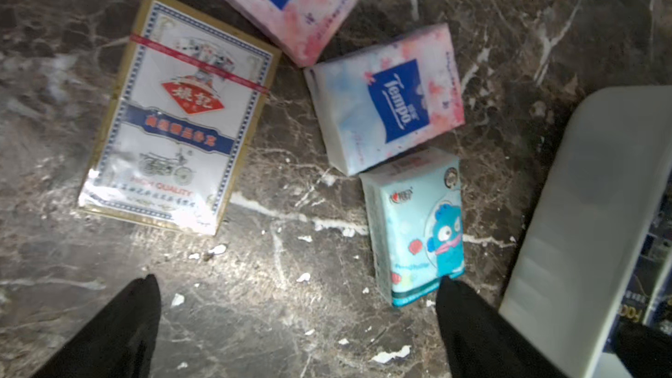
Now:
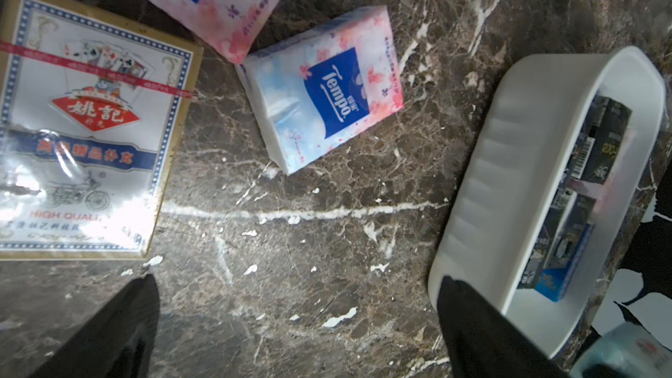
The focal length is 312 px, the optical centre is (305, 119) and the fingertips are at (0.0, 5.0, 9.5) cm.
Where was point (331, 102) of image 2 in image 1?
[392, 108]
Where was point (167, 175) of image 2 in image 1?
[239, 165]
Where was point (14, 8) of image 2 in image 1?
[146, 9]
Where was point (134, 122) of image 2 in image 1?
[220, 110]
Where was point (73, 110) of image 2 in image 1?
[175, 93]
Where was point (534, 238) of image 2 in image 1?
[622, 291]
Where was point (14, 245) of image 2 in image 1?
[116, 204]
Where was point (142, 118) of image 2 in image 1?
[226, 107]
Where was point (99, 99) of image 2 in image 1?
[196, 87]
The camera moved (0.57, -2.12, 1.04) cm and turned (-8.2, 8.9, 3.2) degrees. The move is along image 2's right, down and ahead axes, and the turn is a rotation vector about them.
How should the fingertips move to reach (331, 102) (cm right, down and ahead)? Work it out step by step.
In image 1: (392, 108)
Lens distortion: small
Without the rotation = (392, 108) rotated by (8.2, -8.9, -3.2) degrees = (340, 60)
Disparity in y = 60 - 102 = -42 px
Pixels from centre = 60 - 119 = -59 px
Depth = (focal length × move down - pixels from centre × move ahead) / disparity = (312 × (-2.12) - (-59) × 1.04) / (-42) = (-661.44 - (-61.36)) / (-42) = -600.08 / (-42) = 14.3 cm
Right of the camera = (x - centre x) × depth / focal length = (331 - 305) × 14.3 / 312 = 1.2 cm
Down from the camera = (y - centre y) × depth / focal length = (102 - 119) × 14.3 / 312 = -0.8 cm
Offset = (right, down, depth) - fingertips = (1.2, -0.8, 14.3) - (0.0, 5.0, 9.5) = (1.2, -5.8, 4.8) cm
Between the fingers? no
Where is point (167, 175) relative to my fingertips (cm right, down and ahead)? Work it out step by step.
In image 1: (239, 165)
Lens distortion: small
Without the rotation = (239, 165) rotated by (8.2, -8.9, -3.2) degrees = (189, 126)
Disparity in y = 126 - 175 = -49 px
Pixels from centre = 126 - 119 = 7 px
Depth = (focal length × move down - pixels from centre × move ahead) / disparity = (312 × (-2.12) - 7 × 1.04) / (-49) = (-661.44 - 7.28) / (-49) = -668.72 / (-49) = 13.6 cm
Right of the camera = (x - centre x) × depth / focal length = (167 - 305) × 13.6 / 312 = -6.0 cm
Down from the camera = (y - centre y) × depth / focal length = (175 - 119) × 13.6 / 312 = 2.4 cm
Offset = (right, down, depth) - fingertips = (-6.0, 2.4, 13.6) - (0.0, 5.0, 9.5) = (-6.0, -2.6, 4.1) cm
Between the fingers? no
